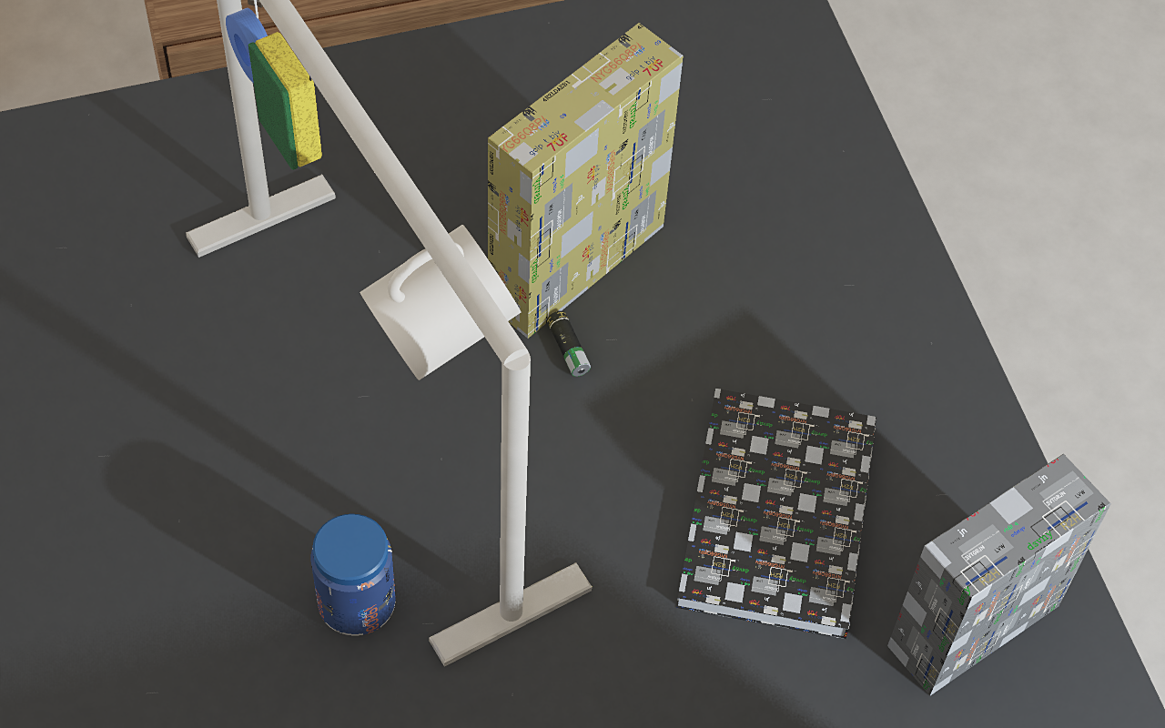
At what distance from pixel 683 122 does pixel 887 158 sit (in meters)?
0.228

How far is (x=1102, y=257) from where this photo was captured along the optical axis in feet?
11.119

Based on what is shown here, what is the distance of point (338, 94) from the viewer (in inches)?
68.89

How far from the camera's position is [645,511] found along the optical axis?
2.074 m

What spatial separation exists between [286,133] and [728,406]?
54.1cm

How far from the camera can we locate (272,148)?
2300mm

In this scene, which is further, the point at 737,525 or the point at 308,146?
the point at 737,525

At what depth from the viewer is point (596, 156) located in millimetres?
2026

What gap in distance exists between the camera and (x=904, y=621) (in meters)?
1.946

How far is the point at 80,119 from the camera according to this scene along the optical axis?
2312 millimetres

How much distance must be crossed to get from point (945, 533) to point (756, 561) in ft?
0.790

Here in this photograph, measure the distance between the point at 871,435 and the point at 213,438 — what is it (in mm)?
654

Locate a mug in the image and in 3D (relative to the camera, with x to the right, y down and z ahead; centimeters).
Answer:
(433, 307), at (-12.2, -4.7, 173.4)

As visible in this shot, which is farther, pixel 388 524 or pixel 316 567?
pixel 388 524

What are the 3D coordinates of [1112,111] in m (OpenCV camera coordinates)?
(0.891, -0.425, 3.555)

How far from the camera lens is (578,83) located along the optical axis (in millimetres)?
2005

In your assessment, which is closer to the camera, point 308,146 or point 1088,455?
point 308,146

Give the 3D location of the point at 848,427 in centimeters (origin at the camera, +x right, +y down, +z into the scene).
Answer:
(26.6, 6.3, 211.0)

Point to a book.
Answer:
[778, 514]
